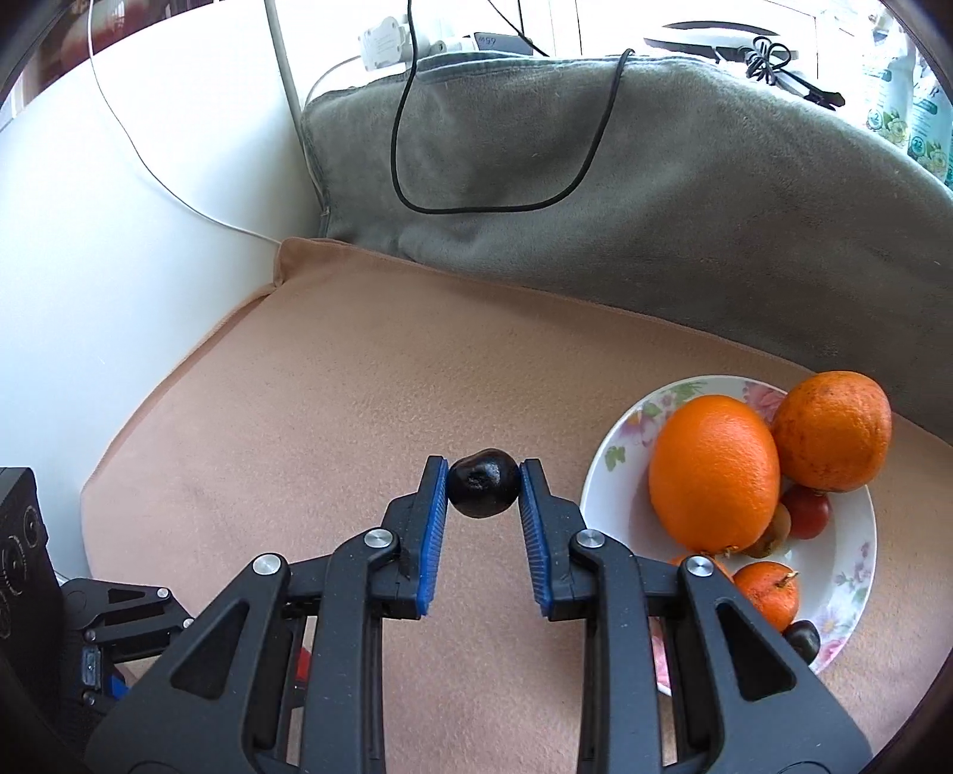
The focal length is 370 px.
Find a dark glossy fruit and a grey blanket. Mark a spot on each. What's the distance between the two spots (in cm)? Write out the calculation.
Dark glossy fruit: at (484, 479), depth ≈ 11.0 cm
Grey blanket: at (729, 208), depth ≈ 15.1 cm
Offset in the image plane ≈ 18.4 cm
Depth offset = 15.1 − 11.0 = 4.1 cm
Distance = √(offset in the image plane² + depth offset²) = √(18.4² + 4.1²) = 18.9 cm
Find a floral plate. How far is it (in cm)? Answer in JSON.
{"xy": [613, 466], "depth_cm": 16.2}
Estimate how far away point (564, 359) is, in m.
0.246
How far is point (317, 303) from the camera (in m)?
0.349
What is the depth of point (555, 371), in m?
0.242
